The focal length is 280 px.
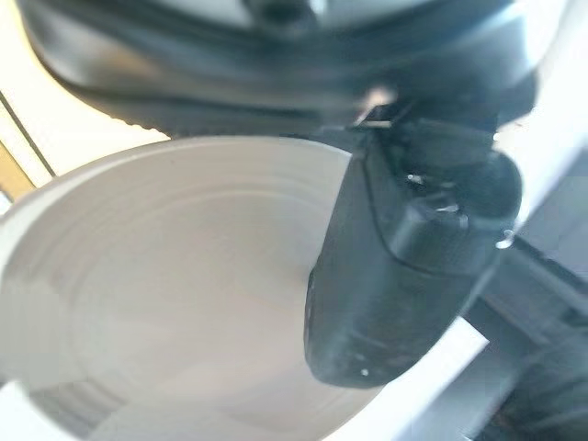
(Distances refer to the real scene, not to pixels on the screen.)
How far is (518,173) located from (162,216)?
72 millimetres

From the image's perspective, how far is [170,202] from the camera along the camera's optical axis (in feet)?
0.206

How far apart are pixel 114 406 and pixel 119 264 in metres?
0.038

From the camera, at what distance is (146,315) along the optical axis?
0.076 meters

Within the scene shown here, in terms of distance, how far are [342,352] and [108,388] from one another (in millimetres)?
63

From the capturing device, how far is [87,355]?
6.9cm

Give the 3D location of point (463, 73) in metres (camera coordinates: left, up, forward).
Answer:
(-0.035, 0.036, 0.062)

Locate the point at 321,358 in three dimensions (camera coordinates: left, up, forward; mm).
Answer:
(-3, -27, 60)

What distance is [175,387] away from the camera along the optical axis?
0.085 metres

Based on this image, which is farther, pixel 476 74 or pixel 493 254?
pixel 476 74

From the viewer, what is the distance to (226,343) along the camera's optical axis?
0.090m

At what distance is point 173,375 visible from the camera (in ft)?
0.276

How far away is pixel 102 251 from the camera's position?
2.51 inches

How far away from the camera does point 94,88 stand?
0.061 meters

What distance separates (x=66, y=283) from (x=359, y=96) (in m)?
0.076

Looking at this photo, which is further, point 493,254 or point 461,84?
point 461,84

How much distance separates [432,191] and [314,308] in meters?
0.034

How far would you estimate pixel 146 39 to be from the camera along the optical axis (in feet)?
0.167

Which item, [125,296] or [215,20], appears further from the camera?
[125,296]

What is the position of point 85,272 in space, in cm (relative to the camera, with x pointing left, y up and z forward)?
(5.1, -0.9, 6.5)
